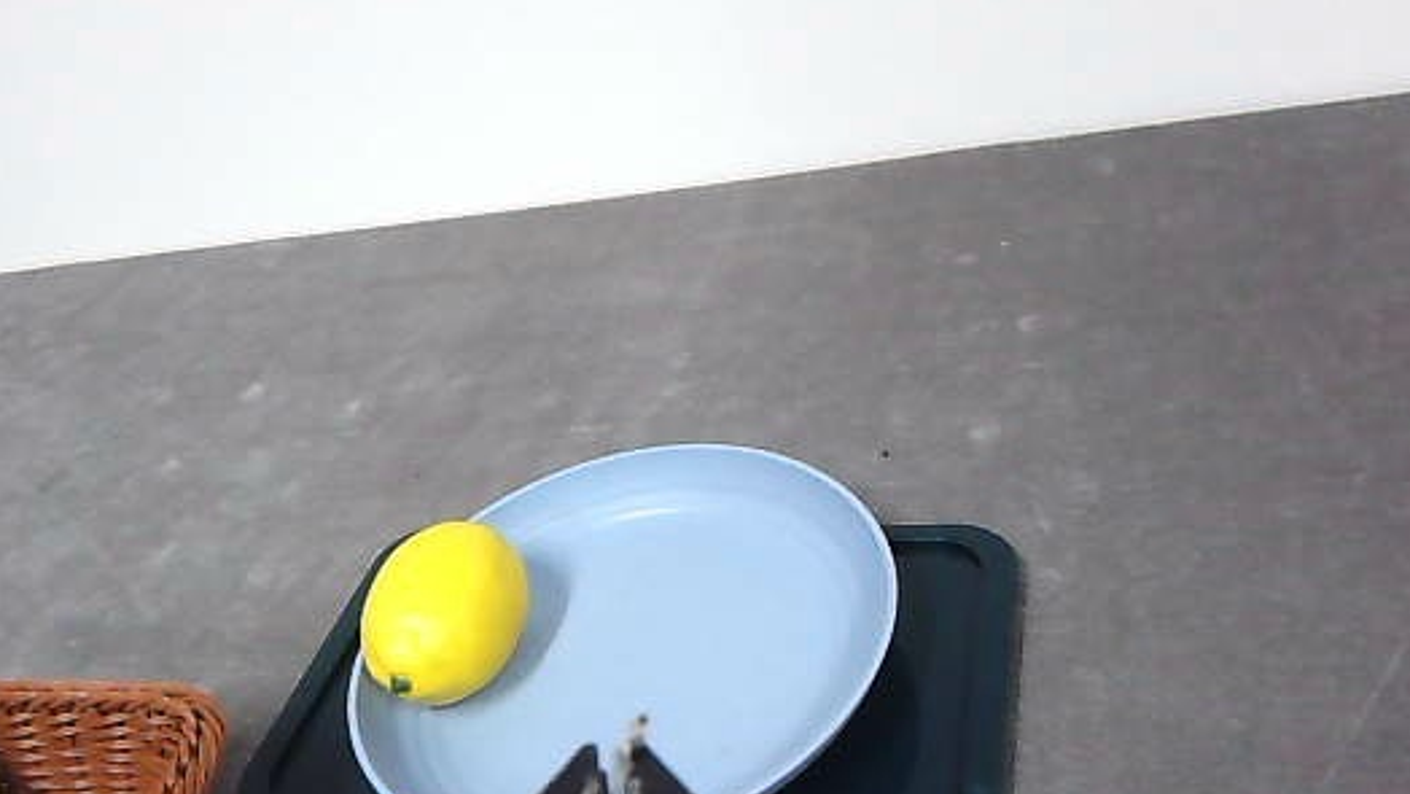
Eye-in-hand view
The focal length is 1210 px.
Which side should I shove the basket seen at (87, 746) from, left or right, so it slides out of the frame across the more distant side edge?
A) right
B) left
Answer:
B
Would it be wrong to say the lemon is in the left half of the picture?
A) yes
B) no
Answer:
B
